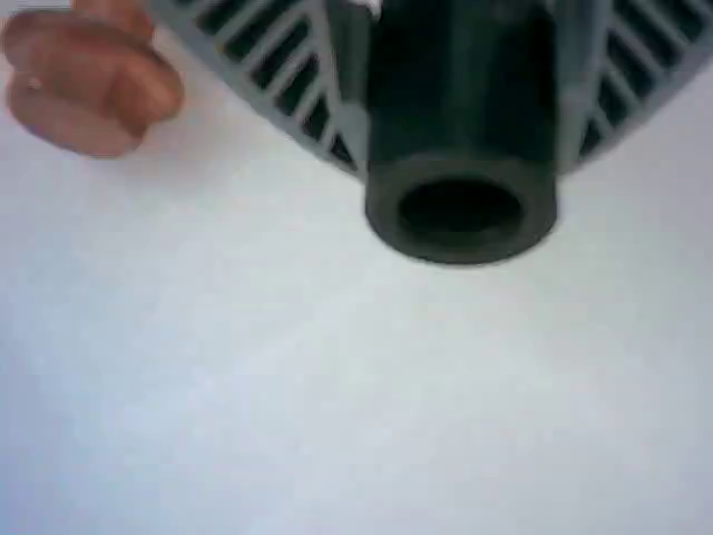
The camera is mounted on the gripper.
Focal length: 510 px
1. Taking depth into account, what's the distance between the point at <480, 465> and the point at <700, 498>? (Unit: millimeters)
It's about 70 mm.
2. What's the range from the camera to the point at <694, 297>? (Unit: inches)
Somewhere near 5.0 in.
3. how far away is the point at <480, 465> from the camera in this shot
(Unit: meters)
I'd say 0.148 m.
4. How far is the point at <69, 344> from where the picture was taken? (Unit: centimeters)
Close to 13.4 cm.
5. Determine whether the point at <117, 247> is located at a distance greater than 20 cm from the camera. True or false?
false
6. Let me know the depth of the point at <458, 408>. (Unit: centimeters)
About 14.1 cm from the camera.
